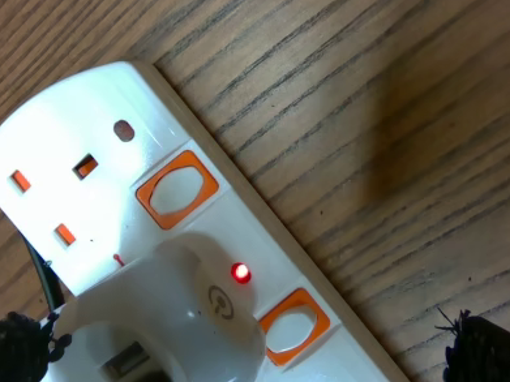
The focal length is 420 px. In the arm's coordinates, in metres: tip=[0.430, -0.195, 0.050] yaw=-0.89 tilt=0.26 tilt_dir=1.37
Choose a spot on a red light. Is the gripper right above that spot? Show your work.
Red light: pixel (240, 274)
Spot straight below the gripper: (272, 272)
Error right in the image ≈ -0.009 m
Error up in the image ≈ 0.000 m
Image right, in the arm's axes = (cos(yaw), sin(yaw)) = (cos(-0.89), sin(-0.89)) = (0.629, -0.777)
Image up, in the arm's axes = (-sin(yaw), cos(yaw)) = (0.777, 0.629)
Move = error right * image right + error up * image up = -0.009 * (0.629, -0.777) + 0.000 * (0.777, 0.629) = (-0.006, 0.007) m
Goal = tip + move = (0.430, -0.195) + (-0.006, 0.007) = (0.424, -0.188) m
Length of the move = sqrt((-0.006)^2 + 0.007^2) = 0.009 m
Lined up (within 0.02 m)? 0.009 < 0.02, so yes
